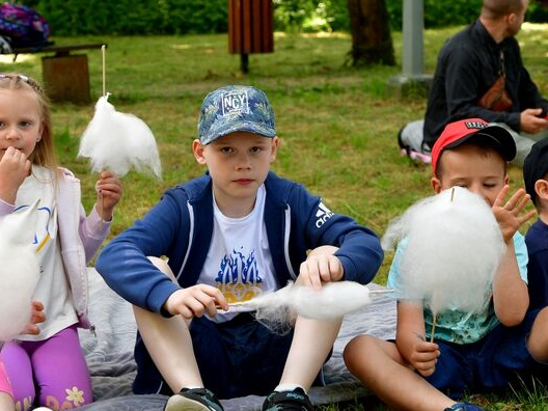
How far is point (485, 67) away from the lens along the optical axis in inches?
246

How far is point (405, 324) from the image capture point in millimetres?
3074

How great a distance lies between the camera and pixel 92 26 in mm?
17934

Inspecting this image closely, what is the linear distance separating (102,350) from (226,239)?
95 cm

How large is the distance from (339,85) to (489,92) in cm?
448

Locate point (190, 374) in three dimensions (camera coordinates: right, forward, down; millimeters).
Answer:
(-239, 2944, 481)

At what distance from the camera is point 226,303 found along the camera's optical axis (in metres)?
2.80

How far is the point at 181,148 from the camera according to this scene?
746 cm

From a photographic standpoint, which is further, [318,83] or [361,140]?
[318,83]

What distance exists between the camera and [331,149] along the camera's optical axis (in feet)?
24.2

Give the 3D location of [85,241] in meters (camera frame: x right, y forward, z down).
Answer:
(-0.65, 3.54, 0.12)

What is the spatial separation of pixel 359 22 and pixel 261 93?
9.03 m

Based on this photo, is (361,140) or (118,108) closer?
(361,140)

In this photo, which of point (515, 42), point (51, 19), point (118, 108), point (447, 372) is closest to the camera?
point (447, 372)

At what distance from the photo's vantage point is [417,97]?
9.52 meters

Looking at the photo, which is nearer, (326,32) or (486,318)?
(486,318)

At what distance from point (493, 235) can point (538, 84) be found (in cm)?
792

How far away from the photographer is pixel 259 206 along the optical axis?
10.7 ft

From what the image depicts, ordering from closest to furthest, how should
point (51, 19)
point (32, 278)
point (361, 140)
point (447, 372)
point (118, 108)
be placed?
point (32, 278) < point (447, 372) < point (361, 140) < point (118, 108) < point (51, 19)

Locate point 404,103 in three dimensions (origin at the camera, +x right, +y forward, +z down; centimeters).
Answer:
(118, 941, -93)

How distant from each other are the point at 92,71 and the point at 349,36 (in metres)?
5.65

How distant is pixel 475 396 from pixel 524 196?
0.74 meters

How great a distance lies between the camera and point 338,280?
9.45 ft
